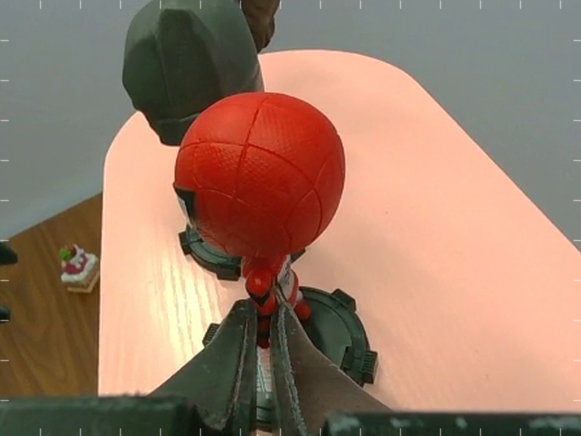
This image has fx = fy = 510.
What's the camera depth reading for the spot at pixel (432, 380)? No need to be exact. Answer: 6 in
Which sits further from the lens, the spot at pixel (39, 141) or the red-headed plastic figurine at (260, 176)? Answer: the spot at pixel (39, 141)
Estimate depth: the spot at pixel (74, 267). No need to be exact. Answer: 27 in
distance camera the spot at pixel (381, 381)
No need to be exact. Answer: 6 in
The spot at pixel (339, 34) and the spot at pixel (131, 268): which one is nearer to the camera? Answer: the spot at pixel (131, 268)
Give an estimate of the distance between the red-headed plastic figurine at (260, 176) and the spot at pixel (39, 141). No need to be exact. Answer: 33 in
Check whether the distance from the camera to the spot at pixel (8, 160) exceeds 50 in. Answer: no
